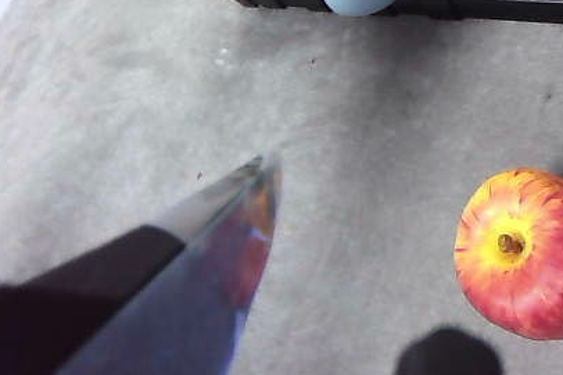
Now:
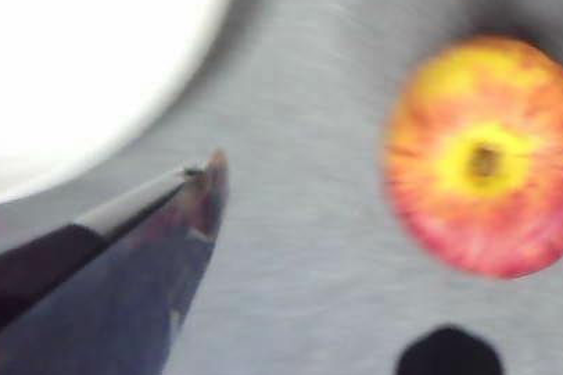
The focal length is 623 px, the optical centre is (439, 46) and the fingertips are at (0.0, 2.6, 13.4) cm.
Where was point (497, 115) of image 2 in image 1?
[505, 208]
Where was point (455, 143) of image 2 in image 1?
[487, 234]
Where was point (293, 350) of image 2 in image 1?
out of view
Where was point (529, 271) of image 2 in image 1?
[550, 318]
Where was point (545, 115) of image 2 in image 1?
[531, 199]
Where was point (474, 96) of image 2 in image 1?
[491, 199]
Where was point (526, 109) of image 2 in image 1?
[519, 198]
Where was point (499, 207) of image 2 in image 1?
[520, 268]
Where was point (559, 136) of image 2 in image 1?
[542, 210]
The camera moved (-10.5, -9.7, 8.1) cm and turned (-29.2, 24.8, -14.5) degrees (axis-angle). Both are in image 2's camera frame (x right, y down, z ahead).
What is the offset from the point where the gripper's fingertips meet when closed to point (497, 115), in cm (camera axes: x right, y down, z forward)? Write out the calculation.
In image 1: (505, 208)
Lens distortion: small
With the camera's turn undone = (505, 208) rotated by (29.2, -24.8, 14.5) degrees = (221, -144)
Disparity in x = 221 - 497 = -276 px
Pixels from centre = 221 - 439 = -218 px
Depth = (focal length * move right - pixels from centre * move ahead) / disparity = (623 * (-10.5) - (-218) * 8.1) / (-276) = (-6541.5 - (-1765.8)) / (-276) = -4775.7 / (-276) = 17.3 cm
Right of the camera = (x - centre x) * depth / focal length = (497 - 439) * 17.3 / 623 = 1.6 cm
Down from the camera = (y - centre y) * depth / focal length = (115 - 46) * 17.3 / 623 = 1.9 cm
Offset = (right, down, depth) - fingertips = (1.6, 1.9, 17.3) - (0.0, 2.6, 13.4) = (1.6, -0.7, 3.9) cm
Between the fingers? no
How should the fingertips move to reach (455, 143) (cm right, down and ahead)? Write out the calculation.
In image 1: (487, 234)
Lens distortion: small
With the camera's turn undone = (487, 234) rotated by (29.2, -24.8, 14.5) degrees = (196, -122)
Disparity in y = -122 - 143 = -265 px
Pixels from centre = -122 - 46 = -168 px
Depth = (focal length * move down - pixels from centre * move ahead) / disparity = (623 * (-9.7) - (-168) * 8.1) / (-265) = (-6043.1 - (-1360.8)) / (-265) = -4682.3 / (-265) = 17.7 cm
Right of the camera = (x - centre x) * depth / focal length = (455 - 439) * 17.7 / 623 = 0.5 cm
Down from the camera = (y - centre y) * depth / focal length = (143 - 46) * 17.7 / 623 = 2.8 cm
Offset = (right, down, depth) - fingertips = (0.5, 2.8, 17.7) - (0.0, 2.6, 13.4) = (0.5, 0.2, 4.3) cm
Between the fingers? no
